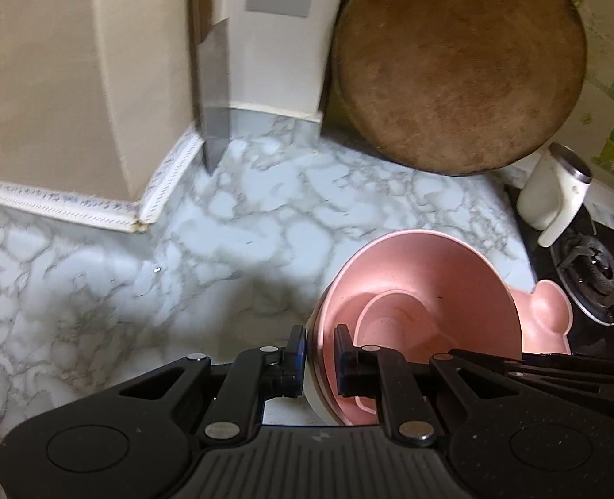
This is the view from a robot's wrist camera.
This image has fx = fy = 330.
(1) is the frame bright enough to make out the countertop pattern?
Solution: Yes, it's well lit and the marbled veining shows clearly.
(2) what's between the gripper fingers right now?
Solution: The rim of a pink bowl is between the fingers.
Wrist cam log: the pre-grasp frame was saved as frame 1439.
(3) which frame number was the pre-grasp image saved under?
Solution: Frame 1439
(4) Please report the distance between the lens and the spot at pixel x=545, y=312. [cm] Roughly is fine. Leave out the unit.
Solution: 31
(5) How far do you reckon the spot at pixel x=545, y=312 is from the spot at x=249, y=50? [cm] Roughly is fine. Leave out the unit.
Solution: 50
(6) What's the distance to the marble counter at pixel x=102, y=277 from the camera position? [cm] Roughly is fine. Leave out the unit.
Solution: 31
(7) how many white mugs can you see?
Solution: There is one white mug.
